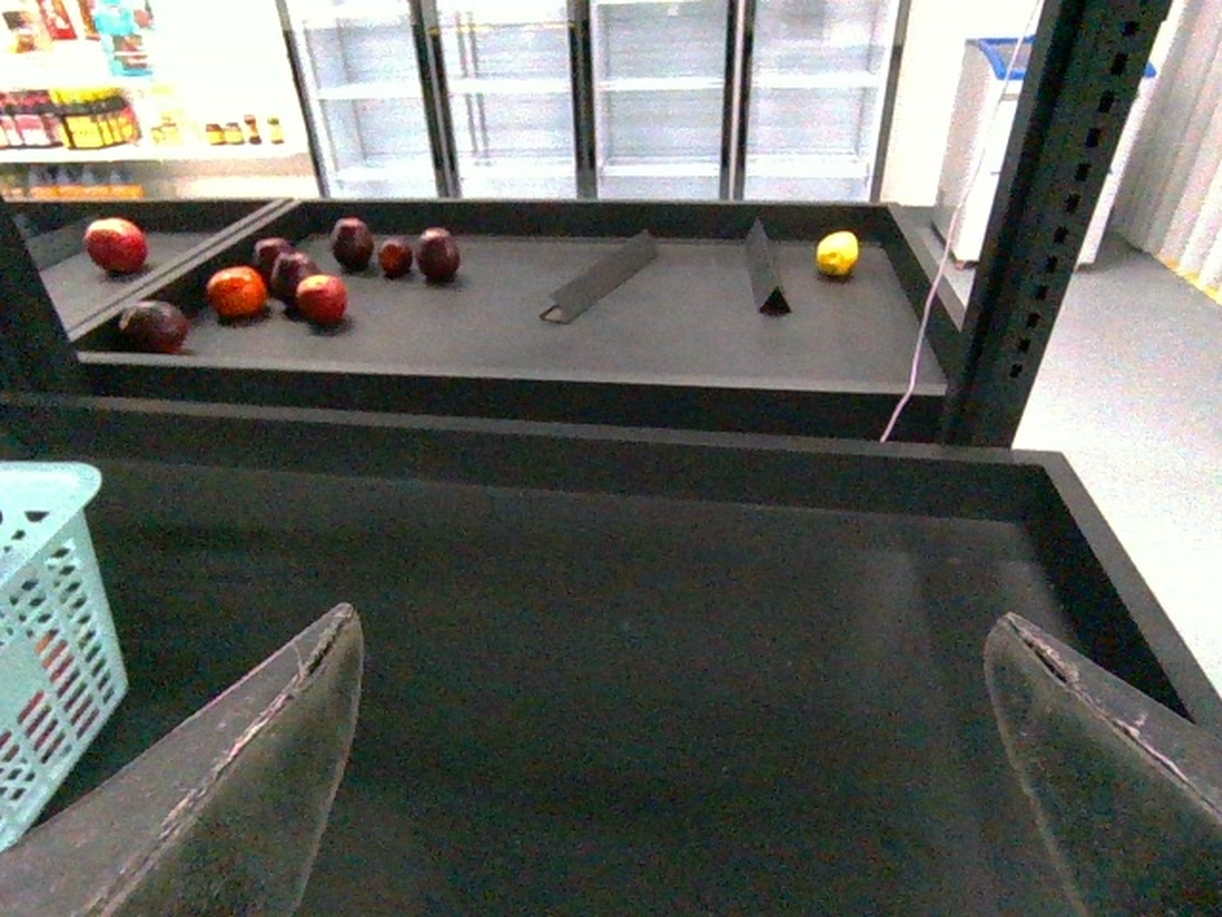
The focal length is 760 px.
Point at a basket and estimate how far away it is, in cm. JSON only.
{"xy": [62, 663], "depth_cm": 50.7}
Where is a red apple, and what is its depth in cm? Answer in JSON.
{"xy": [440, 258], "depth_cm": 129.5}
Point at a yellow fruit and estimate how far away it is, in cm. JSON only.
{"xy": [837, 253], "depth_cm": 125.9}
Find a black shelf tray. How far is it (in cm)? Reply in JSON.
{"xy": [812, 358], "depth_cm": 102.9}
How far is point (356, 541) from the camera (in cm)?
73.7
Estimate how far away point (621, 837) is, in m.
0.486
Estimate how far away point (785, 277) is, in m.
1.292
